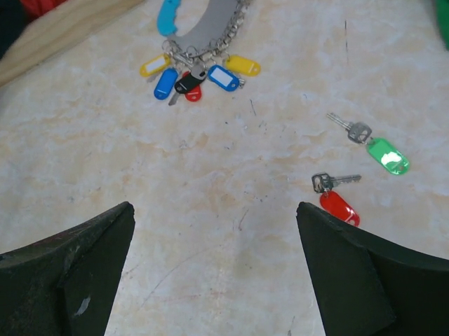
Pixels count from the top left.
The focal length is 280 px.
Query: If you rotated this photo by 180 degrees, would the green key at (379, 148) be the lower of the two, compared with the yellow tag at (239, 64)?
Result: No
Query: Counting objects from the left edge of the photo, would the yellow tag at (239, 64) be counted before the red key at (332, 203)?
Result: Yes
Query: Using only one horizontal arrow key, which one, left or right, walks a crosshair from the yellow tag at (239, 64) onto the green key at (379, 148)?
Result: Right
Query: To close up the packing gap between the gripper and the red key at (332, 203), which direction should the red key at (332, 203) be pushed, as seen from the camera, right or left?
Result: Left
